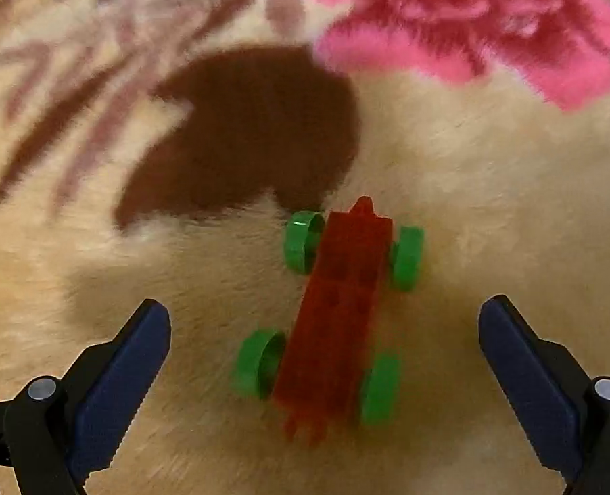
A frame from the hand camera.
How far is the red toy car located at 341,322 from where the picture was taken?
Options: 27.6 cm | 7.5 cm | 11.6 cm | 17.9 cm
11.6 cm

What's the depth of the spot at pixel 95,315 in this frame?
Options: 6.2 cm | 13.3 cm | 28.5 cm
13.3 cm

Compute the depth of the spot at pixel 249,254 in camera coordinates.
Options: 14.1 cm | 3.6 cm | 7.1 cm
14.1 cm

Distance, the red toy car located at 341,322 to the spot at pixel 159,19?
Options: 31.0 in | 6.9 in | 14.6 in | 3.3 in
6.9 in

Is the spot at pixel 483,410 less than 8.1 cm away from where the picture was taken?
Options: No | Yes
No

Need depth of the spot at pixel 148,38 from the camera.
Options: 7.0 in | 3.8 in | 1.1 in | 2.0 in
7.0 in

